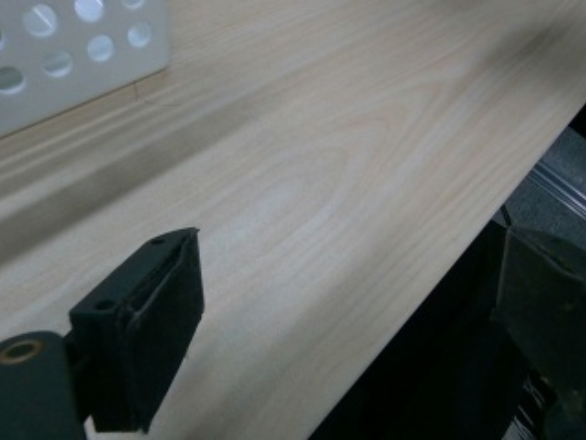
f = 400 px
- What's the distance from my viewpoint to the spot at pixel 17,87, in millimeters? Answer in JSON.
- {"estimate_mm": 130}
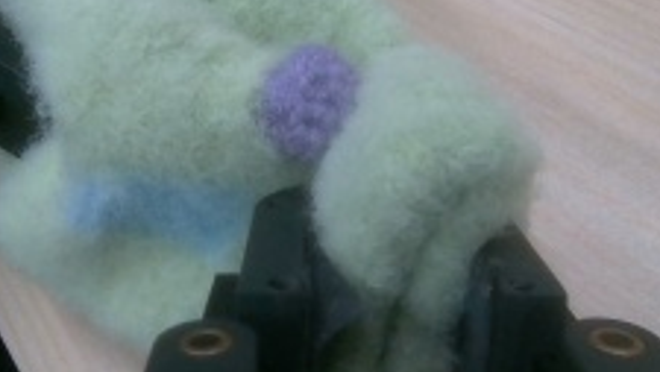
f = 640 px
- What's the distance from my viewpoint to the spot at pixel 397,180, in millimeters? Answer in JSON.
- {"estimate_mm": 76}
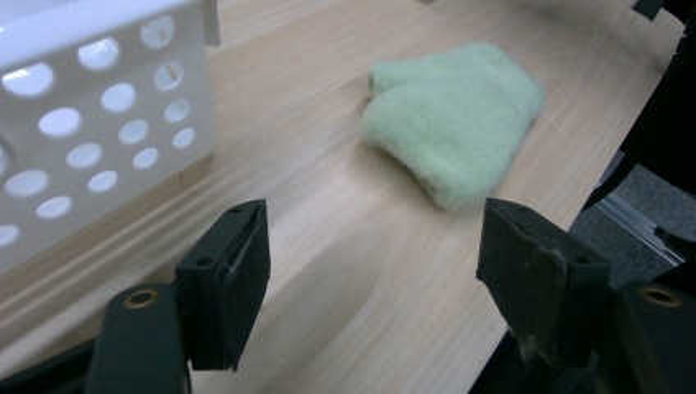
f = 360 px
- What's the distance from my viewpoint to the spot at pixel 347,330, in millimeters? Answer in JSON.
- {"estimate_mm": 131}
